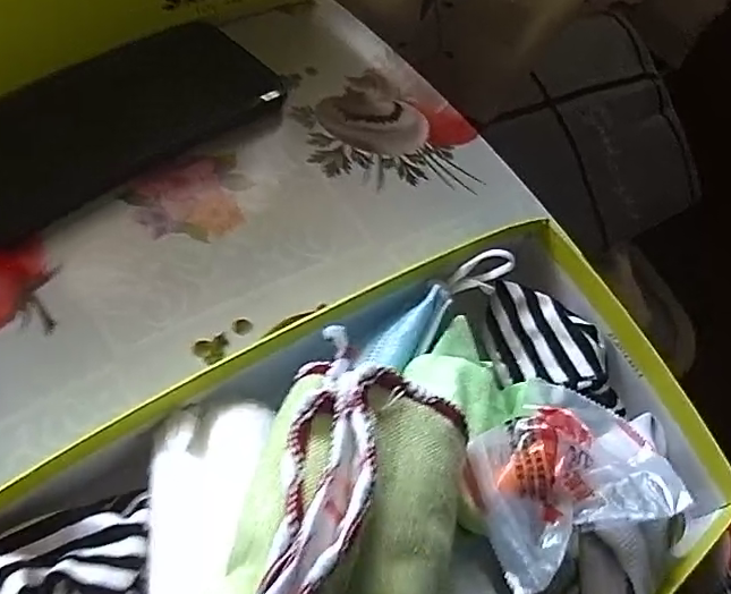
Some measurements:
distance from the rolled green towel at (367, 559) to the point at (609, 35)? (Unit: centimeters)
69.1 centimeters
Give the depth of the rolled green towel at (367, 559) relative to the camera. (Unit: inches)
6.4 inches
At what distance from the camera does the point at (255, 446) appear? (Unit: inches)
8.4 inches
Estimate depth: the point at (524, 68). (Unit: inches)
18.3 inches
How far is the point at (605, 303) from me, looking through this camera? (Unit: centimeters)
28.9 centimeters
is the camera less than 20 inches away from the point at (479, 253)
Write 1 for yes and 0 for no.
1
